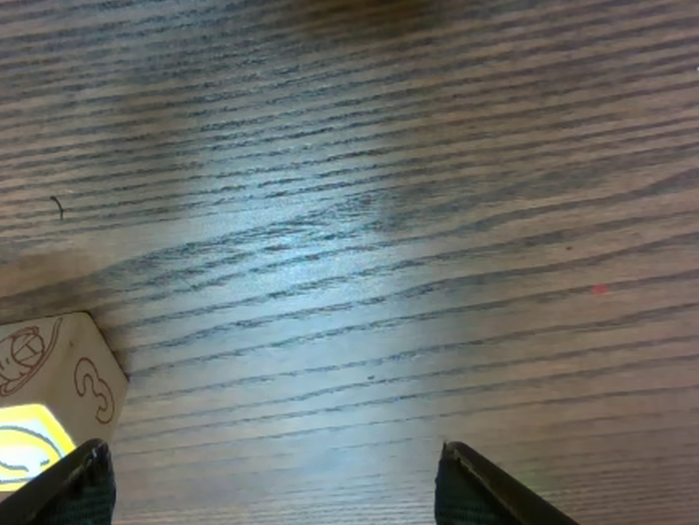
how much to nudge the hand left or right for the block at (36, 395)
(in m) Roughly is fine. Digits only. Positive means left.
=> 0.05
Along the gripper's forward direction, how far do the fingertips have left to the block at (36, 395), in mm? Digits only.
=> 19
